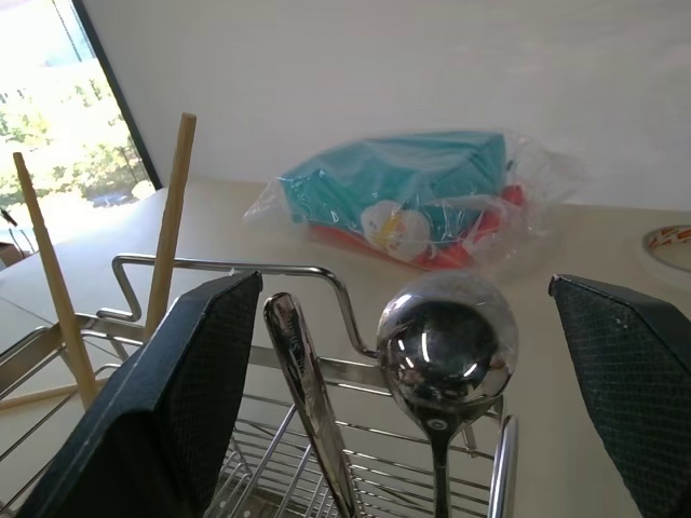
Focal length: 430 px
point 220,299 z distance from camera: 7.8 cm
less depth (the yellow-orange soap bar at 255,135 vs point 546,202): Yellow-orange soap bar not found
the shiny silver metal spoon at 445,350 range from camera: 10.8 cm
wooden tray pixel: Not in frame
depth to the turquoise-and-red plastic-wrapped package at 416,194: 42.1 cm
